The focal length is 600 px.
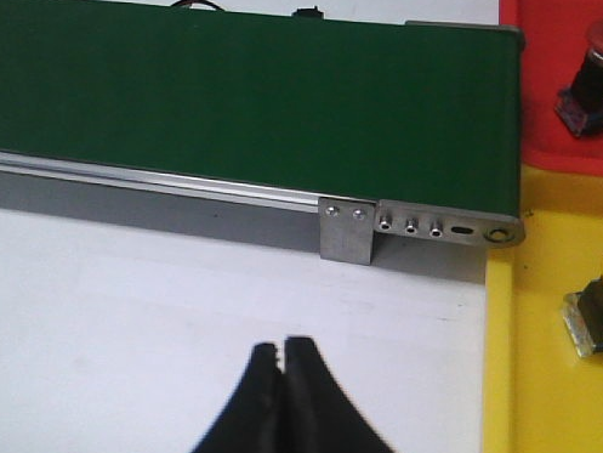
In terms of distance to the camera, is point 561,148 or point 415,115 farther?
point 561,148

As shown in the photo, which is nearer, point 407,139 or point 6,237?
point 407,139

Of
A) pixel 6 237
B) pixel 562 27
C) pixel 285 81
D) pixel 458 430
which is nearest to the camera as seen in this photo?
pixel 458 430

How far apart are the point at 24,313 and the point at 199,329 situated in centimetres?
11.8

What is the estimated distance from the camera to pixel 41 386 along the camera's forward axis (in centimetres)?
36.0

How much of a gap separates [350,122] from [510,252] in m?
0.12

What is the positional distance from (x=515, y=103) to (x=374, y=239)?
12.1cm

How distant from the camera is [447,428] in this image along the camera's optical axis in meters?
0.34

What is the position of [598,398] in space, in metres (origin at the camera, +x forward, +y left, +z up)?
(0.342, -0.164, -0.095)

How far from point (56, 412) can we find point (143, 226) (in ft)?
0.44

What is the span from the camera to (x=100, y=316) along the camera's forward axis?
384 millimetres

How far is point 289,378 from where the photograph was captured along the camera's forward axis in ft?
0.32

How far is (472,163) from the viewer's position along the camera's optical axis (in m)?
0.35

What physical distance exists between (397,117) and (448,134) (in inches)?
1.28

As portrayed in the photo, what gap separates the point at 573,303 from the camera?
35.2cm

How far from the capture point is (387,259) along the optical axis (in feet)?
1.31

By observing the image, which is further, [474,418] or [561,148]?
[561,148]

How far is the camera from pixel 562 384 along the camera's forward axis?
34.7cm

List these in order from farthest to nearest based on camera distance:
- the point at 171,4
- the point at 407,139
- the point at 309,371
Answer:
1. the point at 171,4
2. the point at 407,139
3. the point at 309,371

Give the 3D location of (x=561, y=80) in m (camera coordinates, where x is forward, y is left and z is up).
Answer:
(0.471, -0.199, 0.112)

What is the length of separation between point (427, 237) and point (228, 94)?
0.515ft

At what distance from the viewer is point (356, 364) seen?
36.1 cm

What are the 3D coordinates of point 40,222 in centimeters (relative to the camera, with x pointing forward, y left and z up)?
(42.7, 18.8, 0.3)
